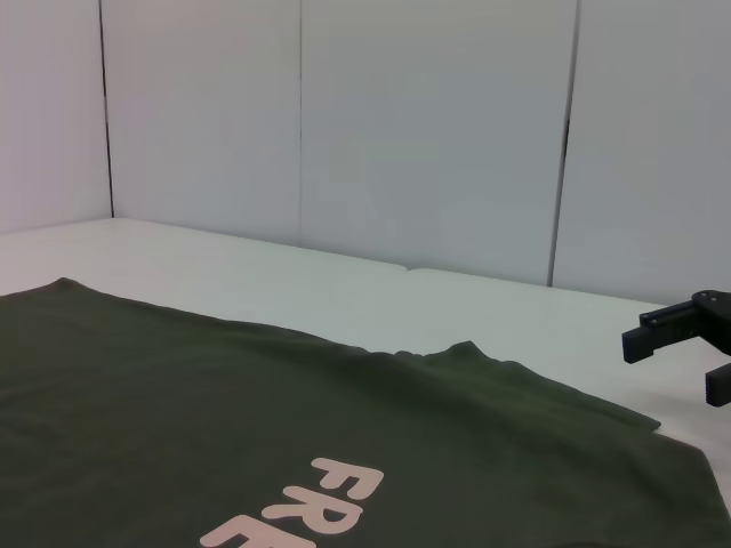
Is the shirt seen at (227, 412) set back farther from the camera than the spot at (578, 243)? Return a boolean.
false
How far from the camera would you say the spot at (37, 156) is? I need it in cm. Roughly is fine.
Its depth is about 107 centimeters.
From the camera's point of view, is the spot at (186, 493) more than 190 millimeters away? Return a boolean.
true
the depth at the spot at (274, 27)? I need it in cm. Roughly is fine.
The spot at (274, 27) sits about 97 centimeters away.
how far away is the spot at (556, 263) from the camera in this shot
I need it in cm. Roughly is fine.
84 centimeters or so.
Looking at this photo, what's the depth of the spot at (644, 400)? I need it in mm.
Approximately 528 millimeters.
